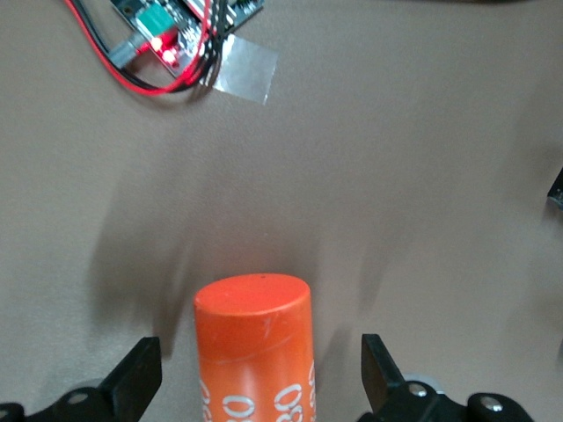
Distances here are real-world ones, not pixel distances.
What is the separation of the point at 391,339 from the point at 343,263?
51 mm

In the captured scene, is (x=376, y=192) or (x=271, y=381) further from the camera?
(x=376, y=192)

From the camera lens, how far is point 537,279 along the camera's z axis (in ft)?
0.636

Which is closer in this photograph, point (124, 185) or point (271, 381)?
point (271, 381)

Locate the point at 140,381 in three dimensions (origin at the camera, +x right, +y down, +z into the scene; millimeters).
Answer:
(-55, 64, 129)

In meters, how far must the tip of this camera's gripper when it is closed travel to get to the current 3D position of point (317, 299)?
0.034

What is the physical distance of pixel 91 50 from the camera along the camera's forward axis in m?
0.133

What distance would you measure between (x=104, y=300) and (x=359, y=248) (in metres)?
0.118

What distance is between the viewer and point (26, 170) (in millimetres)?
133

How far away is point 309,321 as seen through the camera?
0.438ft

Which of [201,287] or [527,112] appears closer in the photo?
[201,287]

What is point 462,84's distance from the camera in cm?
17.1

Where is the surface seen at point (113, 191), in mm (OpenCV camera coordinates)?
(-71, -10, 141)

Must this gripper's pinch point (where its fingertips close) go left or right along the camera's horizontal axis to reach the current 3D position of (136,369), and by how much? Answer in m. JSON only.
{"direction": "left", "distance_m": 0.045}

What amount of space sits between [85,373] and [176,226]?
0.074 metres

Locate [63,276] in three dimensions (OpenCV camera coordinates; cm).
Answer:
(-9.1, 2.6, 14.0)

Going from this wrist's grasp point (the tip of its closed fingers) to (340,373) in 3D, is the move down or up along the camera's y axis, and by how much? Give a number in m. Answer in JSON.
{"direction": "down", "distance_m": 0.018}

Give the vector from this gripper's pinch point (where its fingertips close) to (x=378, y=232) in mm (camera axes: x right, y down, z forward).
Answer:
(57, -53, 5)

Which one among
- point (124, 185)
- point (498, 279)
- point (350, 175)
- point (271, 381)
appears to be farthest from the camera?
point (498, 279)

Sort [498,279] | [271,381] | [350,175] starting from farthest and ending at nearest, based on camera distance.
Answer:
[498,279], [350,175], [271,381]

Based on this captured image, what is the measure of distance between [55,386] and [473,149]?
225 mm

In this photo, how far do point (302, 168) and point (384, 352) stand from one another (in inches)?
3.34

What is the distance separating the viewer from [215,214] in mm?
151

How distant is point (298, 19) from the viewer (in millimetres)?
150

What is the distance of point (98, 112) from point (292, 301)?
0.352ft

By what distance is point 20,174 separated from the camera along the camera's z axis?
13.2cm

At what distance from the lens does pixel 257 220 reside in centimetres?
15.5
